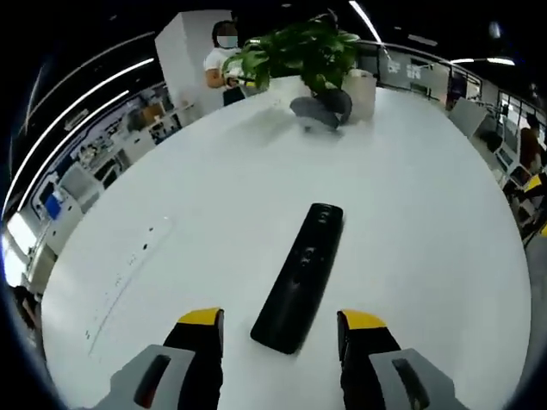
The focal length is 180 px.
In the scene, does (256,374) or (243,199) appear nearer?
(256,374)

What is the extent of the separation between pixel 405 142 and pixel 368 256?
0.313 m

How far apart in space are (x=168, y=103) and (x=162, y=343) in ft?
11.166

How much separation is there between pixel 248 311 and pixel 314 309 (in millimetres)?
59

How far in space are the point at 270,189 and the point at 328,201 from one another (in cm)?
8.5

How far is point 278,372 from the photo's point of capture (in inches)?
3.85

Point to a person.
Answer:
[225,65]

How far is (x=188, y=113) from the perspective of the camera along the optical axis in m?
2.245

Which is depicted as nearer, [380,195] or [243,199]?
[380,195]

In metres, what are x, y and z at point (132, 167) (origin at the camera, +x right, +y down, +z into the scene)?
(-0.572, -0.164, 0.562)

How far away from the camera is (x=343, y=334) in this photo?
0.073 meters

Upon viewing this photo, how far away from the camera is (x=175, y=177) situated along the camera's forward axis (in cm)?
36.0

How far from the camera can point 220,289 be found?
0.163 metres

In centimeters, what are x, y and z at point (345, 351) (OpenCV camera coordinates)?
(3.5, 7.1, 6.2)

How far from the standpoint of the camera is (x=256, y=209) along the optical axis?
0.235 m

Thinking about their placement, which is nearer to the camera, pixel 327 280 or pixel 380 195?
pixel 327 280

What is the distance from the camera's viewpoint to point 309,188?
0.246 m

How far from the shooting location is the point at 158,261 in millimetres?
202
